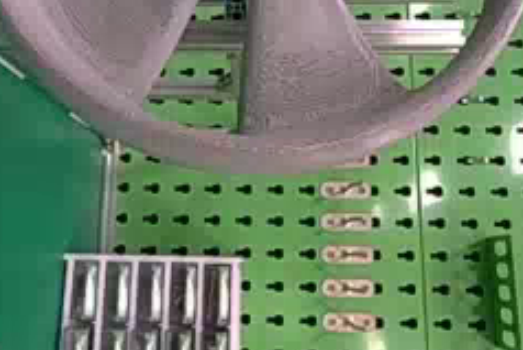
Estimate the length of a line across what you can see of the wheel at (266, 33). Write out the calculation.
Actual size ≈ 22.7 cm
Endpoints: (12, 33), (508, 33)
Size in pixels = 508 − 12 = 496 px
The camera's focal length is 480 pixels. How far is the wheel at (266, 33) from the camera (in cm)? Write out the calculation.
Depth = focal length × actual size ÷ size in pixels = 480 × 22.7 ÷ 496 = 22.0 cm
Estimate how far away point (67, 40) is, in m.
0.235
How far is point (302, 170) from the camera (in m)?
0.209
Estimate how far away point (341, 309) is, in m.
0.711
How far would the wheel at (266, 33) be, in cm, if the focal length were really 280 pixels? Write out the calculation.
Depth = focal length × actual size ÷ size in pixels = 280 × 22.7 ÷ 496 = 12.8 cm
